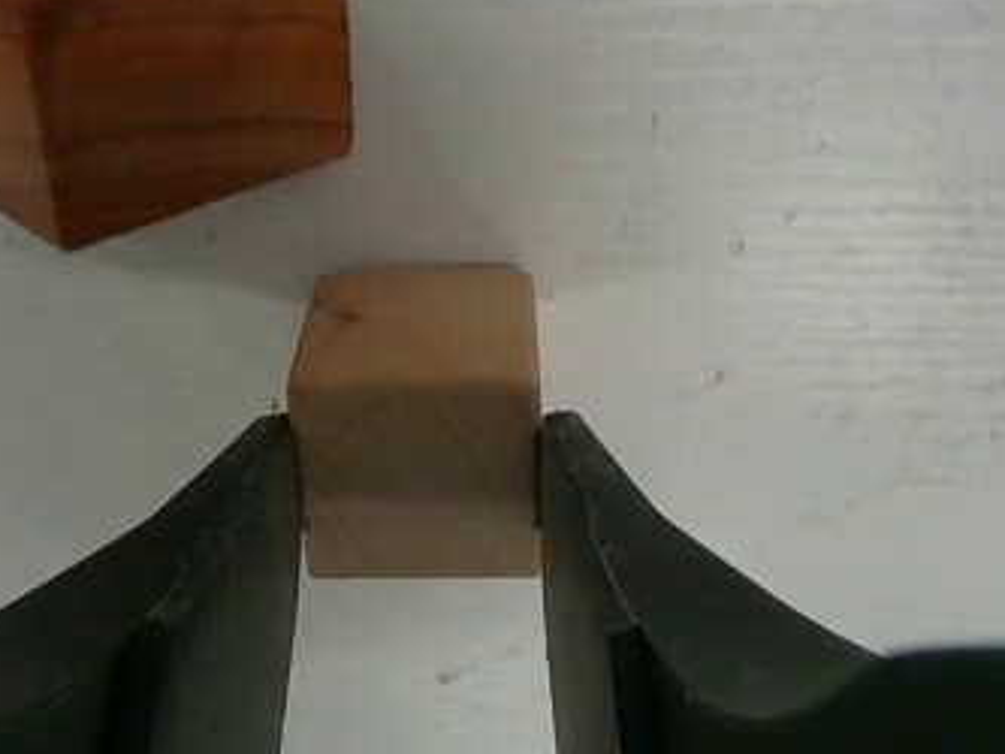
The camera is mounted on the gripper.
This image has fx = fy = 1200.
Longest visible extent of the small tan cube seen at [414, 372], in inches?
Approximately 1.6in
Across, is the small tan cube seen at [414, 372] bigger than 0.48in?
Yep
